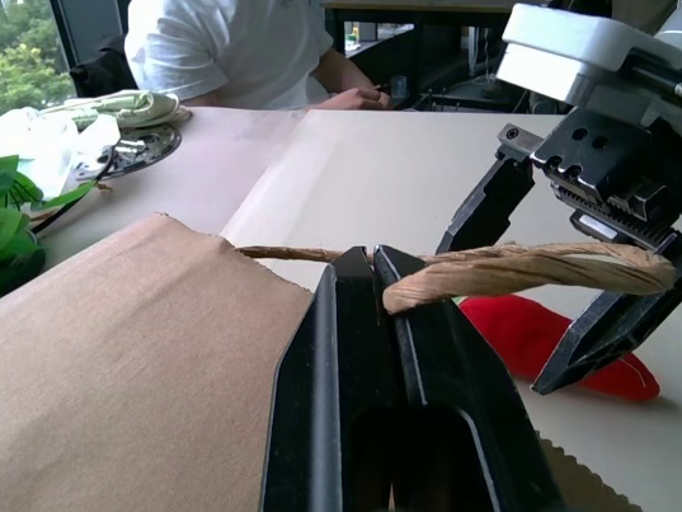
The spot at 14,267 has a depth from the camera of 15 inches.
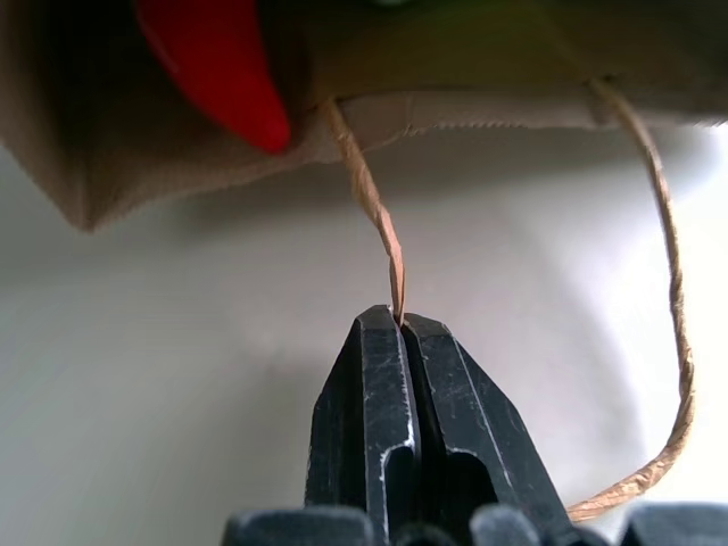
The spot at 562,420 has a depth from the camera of 5 inches.
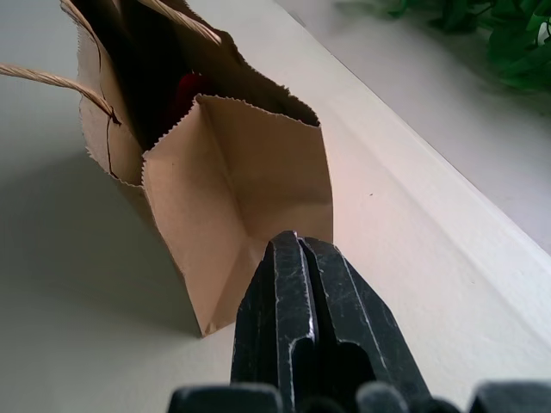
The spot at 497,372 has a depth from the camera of 8 inches.
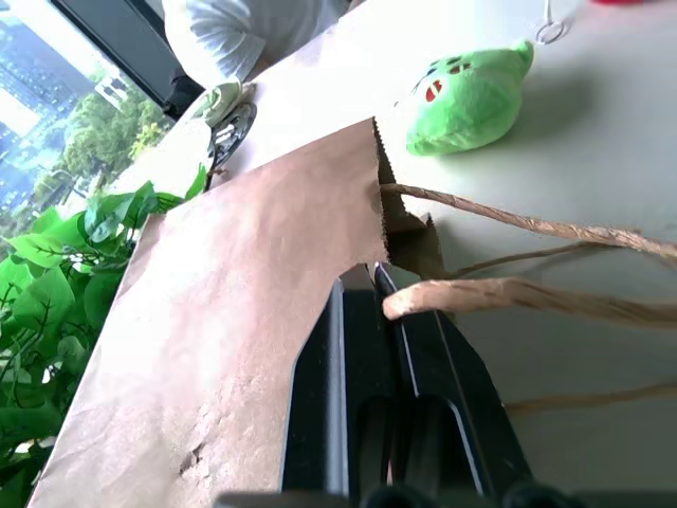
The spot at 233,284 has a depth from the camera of 7 inches.
